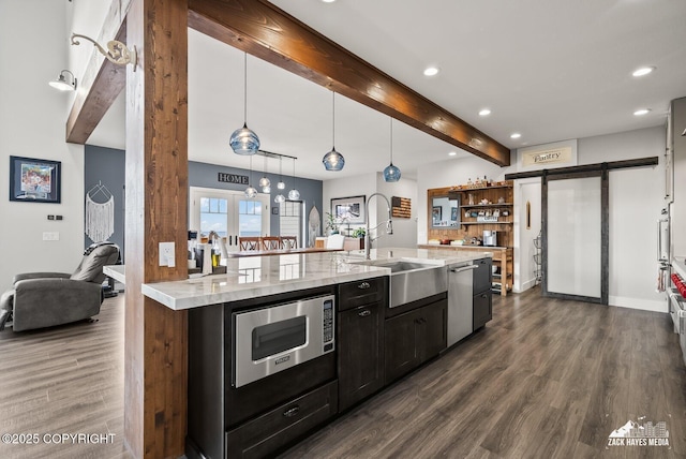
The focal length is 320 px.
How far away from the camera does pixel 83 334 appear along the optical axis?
3566mm

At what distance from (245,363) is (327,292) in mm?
582

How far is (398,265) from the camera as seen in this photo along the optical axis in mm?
3211

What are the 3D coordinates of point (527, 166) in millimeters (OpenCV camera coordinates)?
(3340, -1133, 5809)

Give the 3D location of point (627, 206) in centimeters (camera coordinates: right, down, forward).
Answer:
(432, -35, 488)

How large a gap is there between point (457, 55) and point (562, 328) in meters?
3.31

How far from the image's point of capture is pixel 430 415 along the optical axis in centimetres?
204

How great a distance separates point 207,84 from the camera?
3.41 meters

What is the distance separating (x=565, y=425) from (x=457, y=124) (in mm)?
3622

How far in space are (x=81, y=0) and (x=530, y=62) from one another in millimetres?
4577

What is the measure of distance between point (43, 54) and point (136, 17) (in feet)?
14.4

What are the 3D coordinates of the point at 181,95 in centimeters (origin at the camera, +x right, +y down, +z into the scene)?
(-88, -73, 175)

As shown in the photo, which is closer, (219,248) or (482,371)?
(219,248)

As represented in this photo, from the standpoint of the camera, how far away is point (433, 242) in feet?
22.6

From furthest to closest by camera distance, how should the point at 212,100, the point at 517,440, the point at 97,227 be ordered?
1. the point at 97,227
2. the point at 212,100
3. the point at 517,440

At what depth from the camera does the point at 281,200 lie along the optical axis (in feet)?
23.2

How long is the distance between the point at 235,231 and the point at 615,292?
24.7ft

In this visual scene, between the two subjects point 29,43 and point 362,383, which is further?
point 29,43

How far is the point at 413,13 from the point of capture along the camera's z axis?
7.40ft

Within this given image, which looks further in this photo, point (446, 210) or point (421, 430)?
point (446, 210)

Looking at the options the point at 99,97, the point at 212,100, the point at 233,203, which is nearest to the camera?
the point at 99,97

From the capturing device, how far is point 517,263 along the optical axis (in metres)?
6.00

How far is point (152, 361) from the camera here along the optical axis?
1580mm
